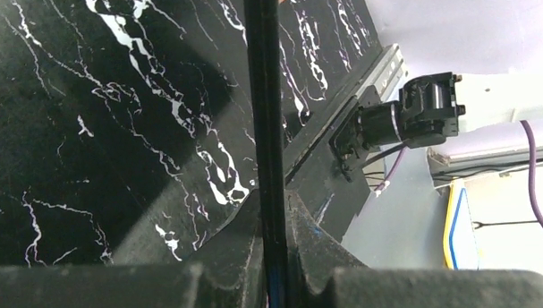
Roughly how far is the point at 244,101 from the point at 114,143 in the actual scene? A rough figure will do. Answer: 0.15 m.
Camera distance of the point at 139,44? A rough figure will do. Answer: 0.31 m.
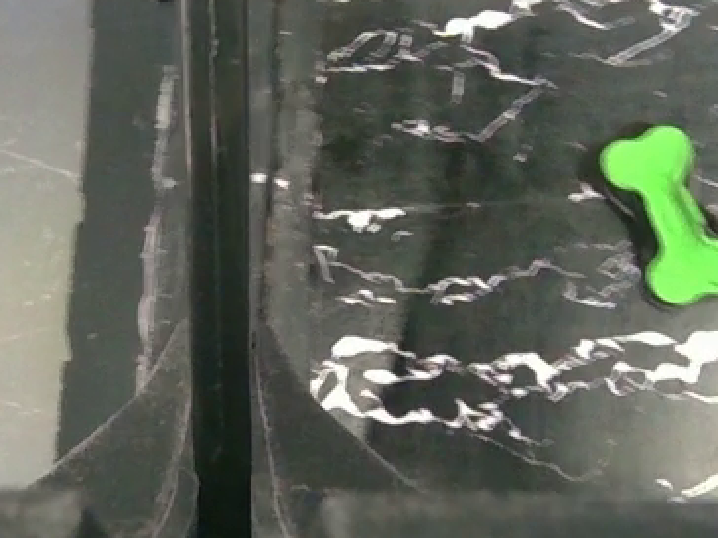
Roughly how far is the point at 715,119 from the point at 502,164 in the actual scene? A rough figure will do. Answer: 0.09 m.
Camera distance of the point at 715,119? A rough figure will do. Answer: 0.39 m.
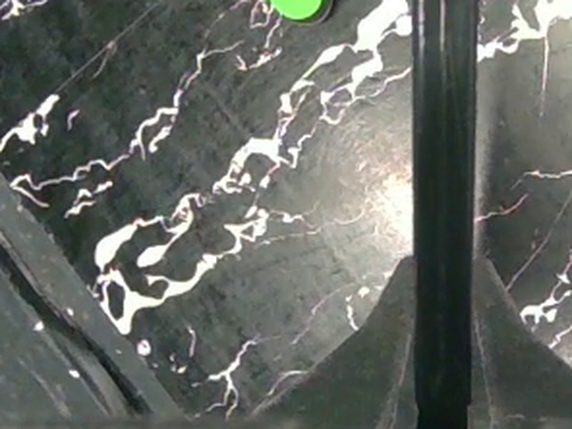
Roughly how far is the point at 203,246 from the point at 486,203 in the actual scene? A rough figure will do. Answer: 0.12 m.
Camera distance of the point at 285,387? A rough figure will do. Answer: 0.38 m.
